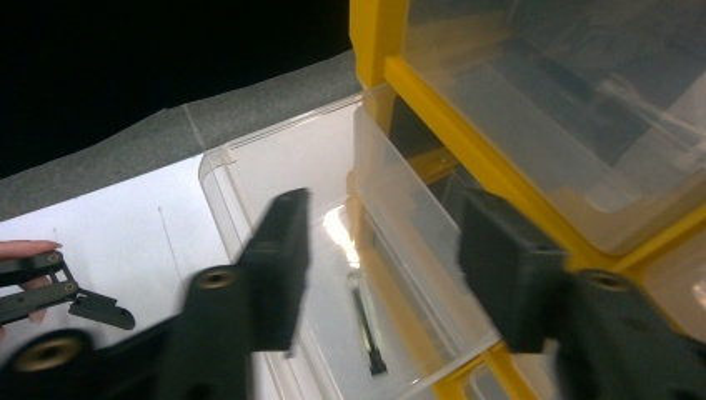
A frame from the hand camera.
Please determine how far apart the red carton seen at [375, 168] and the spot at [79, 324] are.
no red carton in this image

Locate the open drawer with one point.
[332, 289]

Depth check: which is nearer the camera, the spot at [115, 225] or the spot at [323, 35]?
the spot at [115, 225]

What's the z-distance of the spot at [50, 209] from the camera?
36.1 cm

